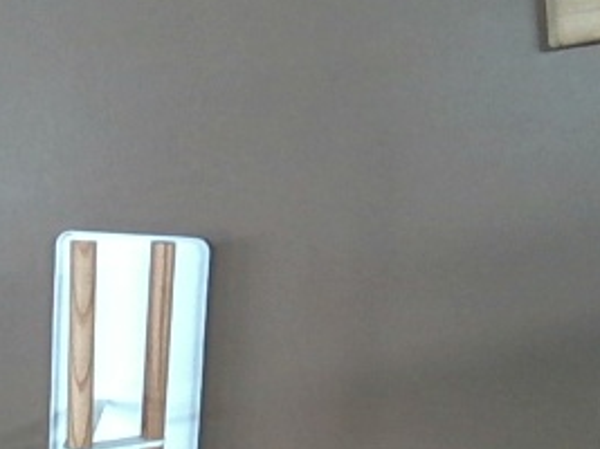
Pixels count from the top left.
the spot at (221, 52) observed depth: 24 inches.
the spot at (108, 400) depth estimate: 23 inches.
3D distance between the spot at (439, 266) and the spot at (223, 178): 6 inches.
camera range to the spot at (439, 266): 24 inches.
the spot at (335, 353) distance to camera: 24 inches.
the spot at (223, 178) distance from lens: 24 inches.
camera range to the spot at (414, 402): 24 inches.
